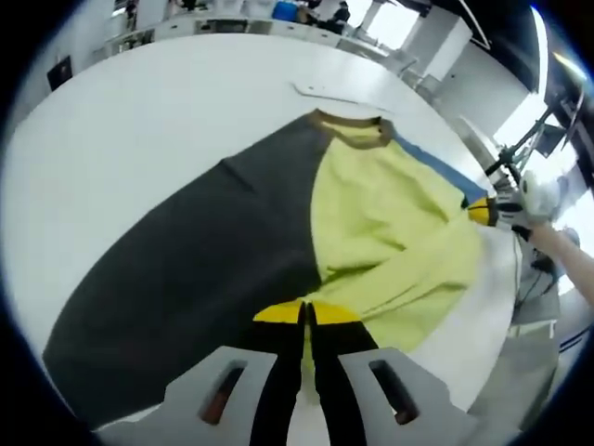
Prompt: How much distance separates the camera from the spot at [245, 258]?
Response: 12.9 centimetres

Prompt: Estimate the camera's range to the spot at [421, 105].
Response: 59.2 centimetres

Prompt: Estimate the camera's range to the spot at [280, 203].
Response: 16.0 centimetres

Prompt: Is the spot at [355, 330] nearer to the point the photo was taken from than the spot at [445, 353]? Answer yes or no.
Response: Yes

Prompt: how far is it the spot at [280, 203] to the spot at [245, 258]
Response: 5.4 centimetres

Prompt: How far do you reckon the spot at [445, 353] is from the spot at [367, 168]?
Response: 23.8 centimetres

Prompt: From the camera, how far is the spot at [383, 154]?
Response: 24.1 centimetres

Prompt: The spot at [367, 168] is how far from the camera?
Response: 21.8 centimetres

